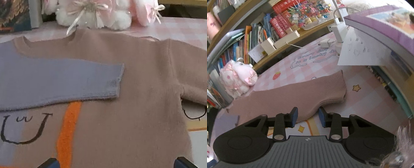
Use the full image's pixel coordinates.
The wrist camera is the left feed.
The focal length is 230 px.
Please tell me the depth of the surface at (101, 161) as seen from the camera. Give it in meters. 0.217 meters
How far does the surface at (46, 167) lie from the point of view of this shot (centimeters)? 11.2 centimeters
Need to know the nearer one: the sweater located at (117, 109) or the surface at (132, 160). The surface at (132, 160)
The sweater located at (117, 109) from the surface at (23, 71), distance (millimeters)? 167 millimeters
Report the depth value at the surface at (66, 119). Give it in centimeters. 26.2 centimeters
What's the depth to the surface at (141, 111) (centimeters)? 26.3 centimeters
